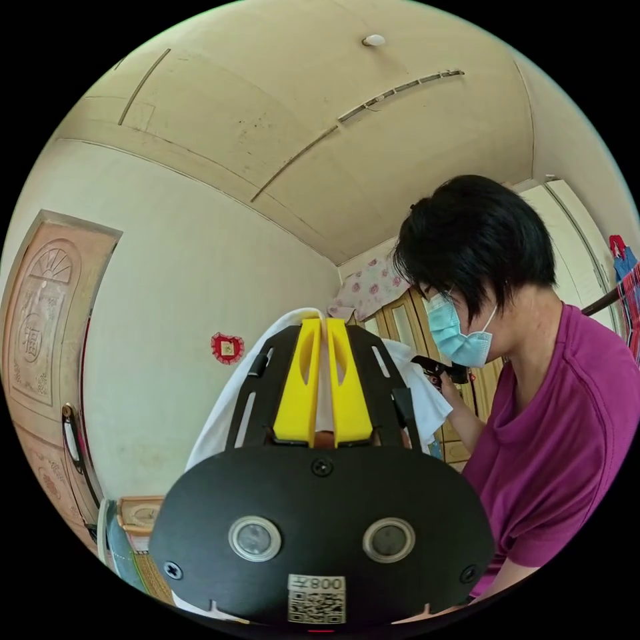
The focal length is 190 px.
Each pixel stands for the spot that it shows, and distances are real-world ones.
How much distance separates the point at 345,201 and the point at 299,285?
121.6 cm

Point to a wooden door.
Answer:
[47, 373]

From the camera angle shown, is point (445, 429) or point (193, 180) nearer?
point (193, 180)

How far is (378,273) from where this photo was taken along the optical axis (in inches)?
98.84

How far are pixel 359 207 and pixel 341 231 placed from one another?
478 millimetres

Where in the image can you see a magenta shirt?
[567, 433]

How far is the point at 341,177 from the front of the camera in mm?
1663

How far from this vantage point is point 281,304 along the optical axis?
2039 mm

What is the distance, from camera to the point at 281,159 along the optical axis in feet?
4.61

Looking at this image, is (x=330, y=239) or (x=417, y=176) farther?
(x=330, y=239)

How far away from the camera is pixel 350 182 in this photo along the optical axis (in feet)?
5.69

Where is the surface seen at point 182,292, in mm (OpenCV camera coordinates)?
(-1090, -262, 1210)

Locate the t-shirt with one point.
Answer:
(220,413)

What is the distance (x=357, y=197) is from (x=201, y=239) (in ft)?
5.91

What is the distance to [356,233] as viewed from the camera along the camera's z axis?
100.55 inches

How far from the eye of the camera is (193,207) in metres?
1.36

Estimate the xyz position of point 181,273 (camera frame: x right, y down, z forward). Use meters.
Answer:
(-1.131, -0.421, 1.225)

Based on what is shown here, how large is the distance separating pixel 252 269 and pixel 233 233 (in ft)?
1.46

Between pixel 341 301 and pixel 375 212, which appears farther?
pixel 341 301

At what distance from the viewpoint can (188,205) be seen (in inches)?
51.85
